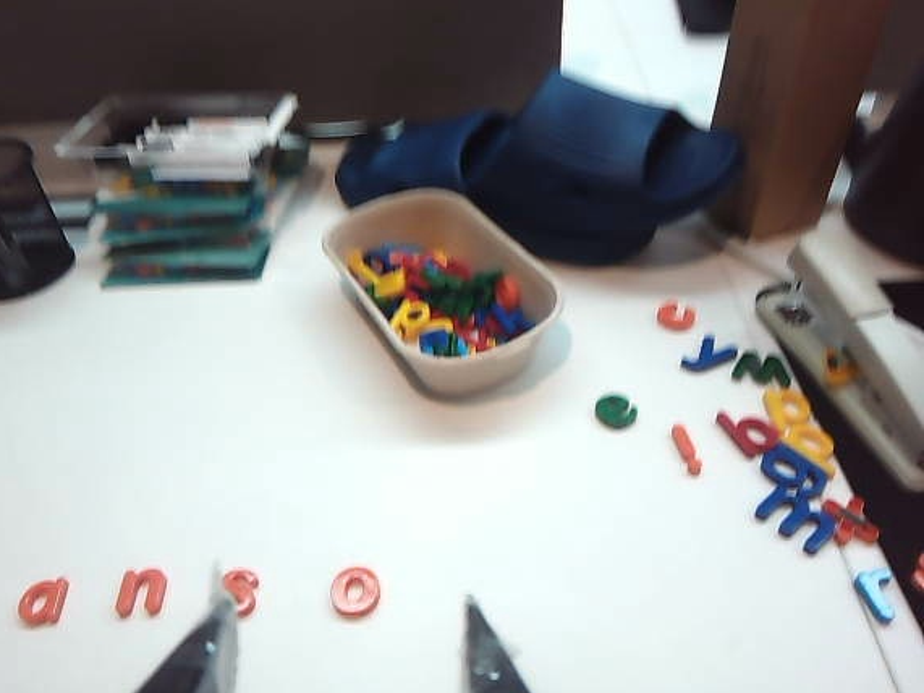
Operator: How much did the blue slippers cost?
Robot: Can't tell from the photo.
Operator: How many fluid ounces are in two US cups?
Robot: 16 fluid ounces
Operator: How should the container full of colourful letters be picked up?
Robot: Grip it firmly by the rim and keep it level so the letters don't spill.
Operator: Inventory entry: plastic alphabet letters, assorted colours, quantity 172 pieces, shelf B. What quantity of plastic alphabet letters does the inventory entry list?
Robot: The entry lists 172 pieces.
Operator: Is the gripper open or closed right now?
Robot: The gripper is open, with a gap between its two fingertips.
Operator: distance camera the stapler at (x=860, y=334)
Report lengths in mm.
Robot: 401 mm
